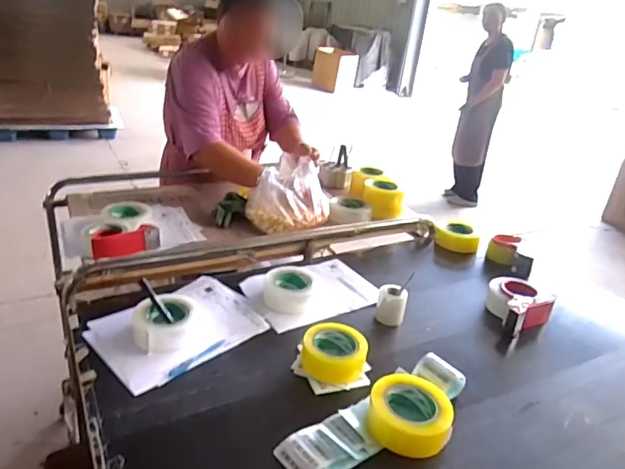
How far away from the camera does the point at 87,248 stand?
110.4 centimetres

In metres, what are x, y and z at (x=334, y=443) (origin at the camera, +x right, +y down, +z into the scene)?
(0.031, 0.306, 0.709)

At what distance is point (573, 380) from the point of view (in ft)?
3.216

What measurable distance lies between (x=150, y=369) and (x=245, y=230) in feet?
1.848

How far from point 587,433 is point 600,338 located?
0.340 metres

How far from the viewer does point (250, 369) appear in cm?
86.1

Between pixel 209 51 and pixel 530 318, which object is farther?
pixel 209 51

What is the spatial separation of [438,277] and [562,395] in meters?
0.398

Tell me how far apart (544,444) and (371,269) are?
0.565m

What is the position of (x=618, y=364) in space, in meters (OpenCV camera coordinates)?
(0.627, 0.268, 1.019)

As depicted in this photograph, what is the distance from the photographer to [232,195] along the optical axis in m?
1.390

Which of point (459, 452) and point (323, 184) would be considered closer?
point (459, 452)

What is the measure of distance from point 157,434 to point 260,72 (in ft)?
4.137

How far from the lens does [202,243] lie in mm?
1156

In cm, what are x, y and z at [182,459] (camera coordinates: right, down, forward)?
(-18.3, 31.4, 66.6)

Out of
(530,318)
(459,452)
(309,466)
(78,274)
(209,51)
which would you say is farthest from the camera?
(209,51)

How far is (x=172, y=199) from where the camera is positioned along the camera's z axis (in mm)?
1419

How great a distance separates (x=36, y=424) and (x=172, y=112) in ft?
4.044

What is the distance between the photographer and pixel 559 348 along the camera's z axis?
1.076 m

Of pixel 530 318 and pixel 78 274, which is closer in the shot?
pixel 78 274

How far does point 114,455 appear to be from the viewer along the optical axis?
66.2 centimetres

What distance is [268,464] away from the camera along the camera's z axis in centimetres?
67.7

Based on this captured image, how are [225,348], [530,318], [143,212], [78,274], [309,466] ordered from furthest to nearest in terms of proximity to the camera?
[143,212]
[530,318]
[78,274]
[225,348]
[309,466]
